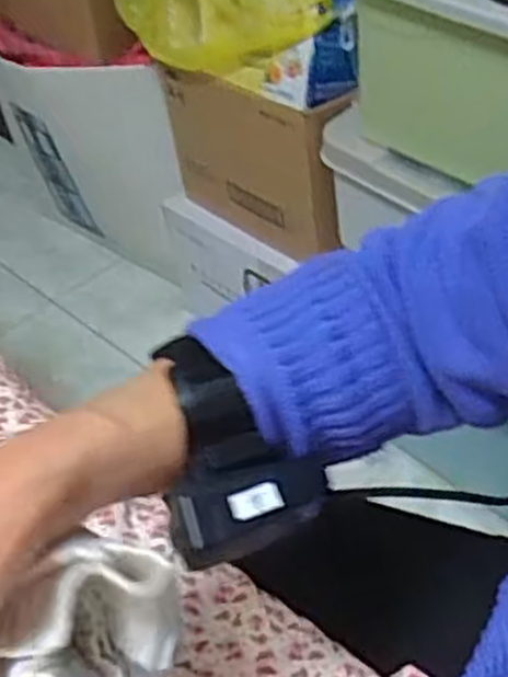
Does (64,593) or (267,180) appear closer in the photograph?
(64,593)

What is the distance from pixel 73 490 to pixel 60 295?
1235 millimetres

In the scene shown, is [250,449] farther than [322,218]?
No

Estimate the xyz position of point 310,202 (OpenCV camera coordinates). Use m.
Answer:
(0.074, -0.178, 1.075)

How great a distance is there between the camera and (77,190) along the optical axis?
1.442 metres

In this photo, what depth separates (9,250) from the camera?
1621 millimetres

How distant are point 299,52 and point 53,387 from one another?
695 mm

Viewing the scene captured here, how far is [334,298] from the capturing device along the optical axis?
38.6 centimetres

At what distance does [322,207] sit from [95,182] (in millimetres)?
506

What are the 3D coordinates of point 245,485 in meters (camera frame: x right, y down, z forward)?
(-0.003, 0.061, 0.362)

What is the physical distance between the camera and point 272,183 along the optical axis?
1112mm

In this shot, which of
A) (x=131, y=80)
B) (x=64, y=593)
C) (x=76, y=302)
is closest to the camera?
(x=64, y=593)

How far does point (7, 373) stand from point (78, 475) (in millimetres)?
413

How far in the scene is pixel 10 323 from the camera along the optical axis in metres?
1.494

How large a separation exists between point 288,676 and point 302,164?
2.257ft

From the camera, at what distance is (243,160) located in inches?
44.69

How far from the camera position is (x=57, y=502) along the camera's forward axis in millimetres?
339

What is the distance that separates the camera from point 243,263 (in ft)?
4.074

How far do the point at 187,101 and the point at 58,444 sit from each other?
0.930m

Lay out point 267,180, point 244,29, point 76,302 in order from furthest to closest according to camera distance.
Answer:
point 76,302
point 267,180
point 244,29

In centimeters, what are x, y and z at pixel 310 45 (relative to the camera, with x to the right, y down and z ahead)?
(6.7, -35.0, 96.8)

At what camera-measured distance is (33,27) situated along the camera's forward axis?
126.8cm

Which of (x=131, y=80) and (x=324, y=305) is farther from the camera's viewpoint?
(x=131, y=80)
